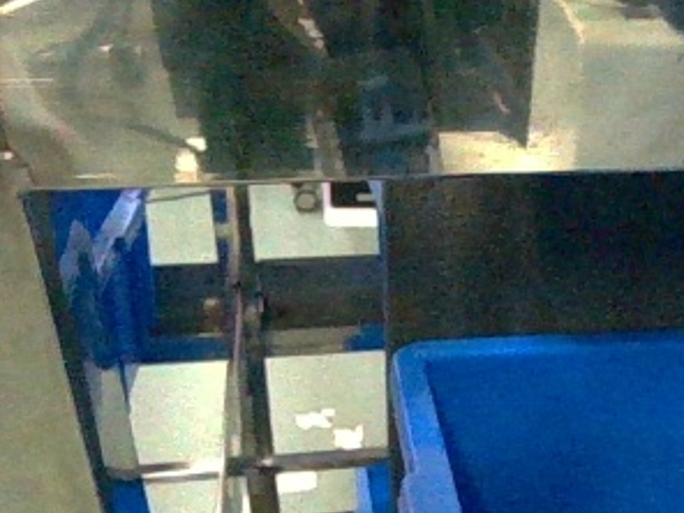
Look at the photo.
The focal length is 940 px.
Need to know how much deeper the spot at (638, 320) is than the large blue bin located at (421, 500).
4.7 inches behind.

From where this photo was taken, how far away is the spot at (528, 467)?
Estimated at 20.0 inches.

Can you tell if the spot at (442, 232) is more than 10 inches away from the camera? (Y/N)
Y

